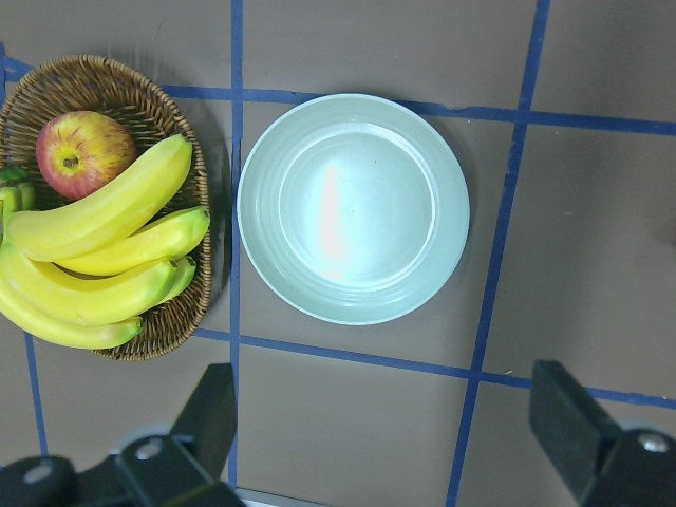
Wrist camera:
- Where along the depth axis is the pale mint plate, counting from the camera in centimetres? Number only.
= 42.7
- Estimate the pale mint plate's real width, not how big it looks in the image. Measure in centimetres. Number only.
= 19.5
